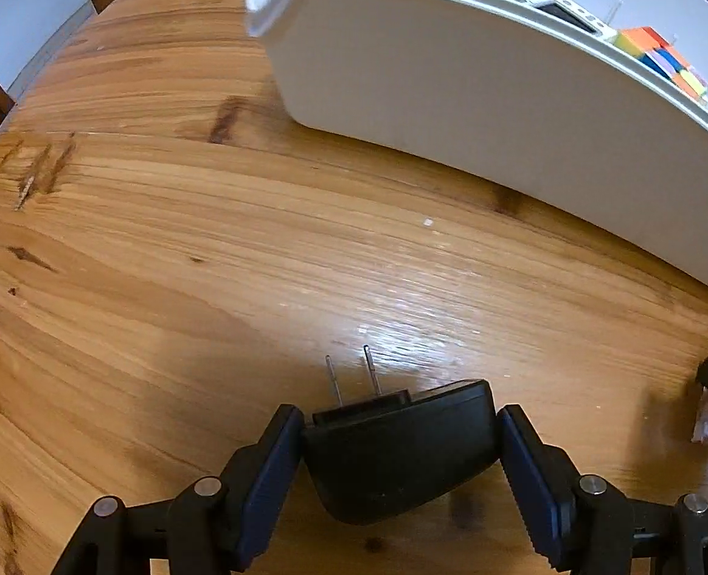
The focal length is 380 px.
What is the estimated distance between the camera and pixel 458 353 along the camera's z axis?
128 millimetres

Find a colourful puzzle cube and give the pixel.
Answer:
[664,58]

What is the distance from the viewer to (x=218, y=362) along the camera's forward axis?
0.417ft

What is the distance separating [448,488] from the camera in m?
0.091

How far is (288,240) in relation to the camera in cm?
14.1

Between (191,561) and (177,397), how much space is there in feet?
0.275

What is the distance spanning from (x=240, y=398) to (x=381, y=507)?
0.062 meters

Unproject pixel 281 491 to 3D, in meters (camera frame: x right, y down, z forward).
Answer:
(-0.020, 0.050, 0.083)

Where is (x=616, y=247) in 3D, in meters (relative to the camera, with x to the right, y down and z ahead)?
(0.121, -0.021, 0.143)

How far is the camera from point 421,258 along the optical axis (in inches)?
5.48

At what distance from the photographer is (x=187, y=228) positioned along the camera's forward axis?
0.143m

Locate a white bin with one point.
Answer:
(457, 104)

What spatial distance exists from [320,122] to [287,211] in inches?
1.54

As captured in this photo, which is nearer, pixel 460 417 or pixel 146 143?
pixel 460 417

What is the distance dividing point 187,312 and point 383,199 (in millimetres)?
88

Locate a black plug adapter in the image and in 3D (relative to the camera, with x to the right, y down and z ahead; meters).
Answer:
[402, 456], at (0.012, 0.045, 0.091)

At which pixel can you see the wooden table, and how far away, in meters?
(152, 226), 0.144 meters

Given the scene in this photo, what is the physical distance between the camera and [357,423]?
0.092 m

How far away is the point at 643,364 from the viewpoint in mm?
126

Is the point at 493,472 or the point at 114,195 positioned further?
the point at 114,195

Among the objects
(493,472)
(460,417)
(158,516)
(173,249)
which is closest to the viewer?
(158,516)
